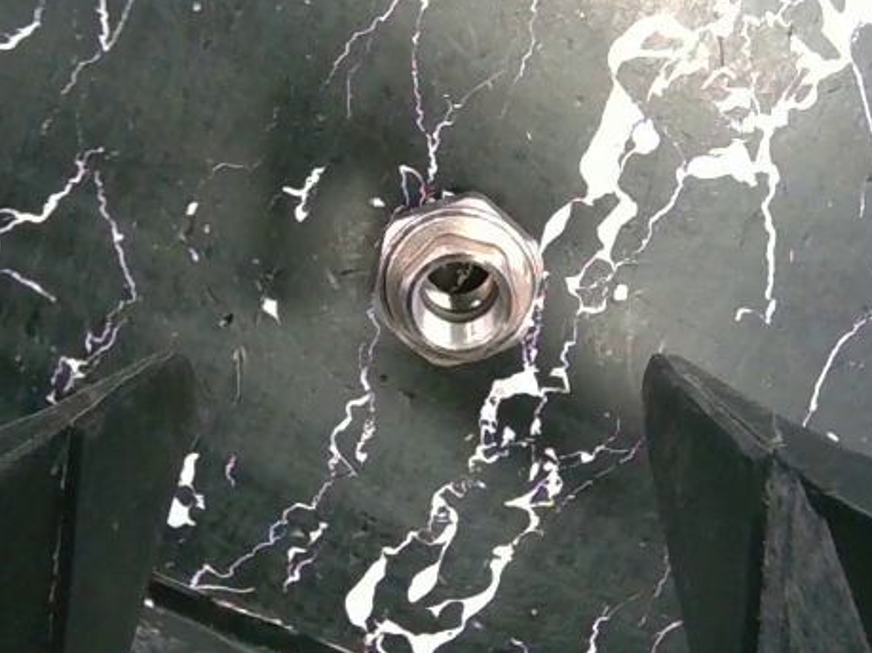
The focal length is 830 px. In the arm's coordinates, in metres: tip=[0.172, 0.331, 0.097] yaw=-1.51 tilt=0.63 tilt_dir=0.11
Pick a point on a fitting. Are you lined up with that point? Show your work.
Fitting: pixel (458, 262)
Spot straight below the gripper: (426, 308)
Gap right in the picture ~ 0.007 m
Gap up in the picture ~ 0.010 m
Picture right, in the arm's axes = (cos(yaw), sin(yaw)) = (cos(-1.51), sin(-1.51)) = (0.061, -0.998)
Picture up, in the arm's axes = (-sin(yaw), cos(yaw)) = (0.998, 0.061)
Move = gap right * picture right + gap up * picture up = 0.007 * (0.061, -0.998) + 0.010 * (0.998, 0.061) = (0.010, -0.006) m
Target = tip + move = (0.172, 0.331) + (0.010, -0.006) = (0.182, 0.325) m
Distance to move = sqrt(0.010**2 + (-0.006)**2) = 0.012 m
Lined up (within 0.02 m)? 0.012 < 0.02, so yes
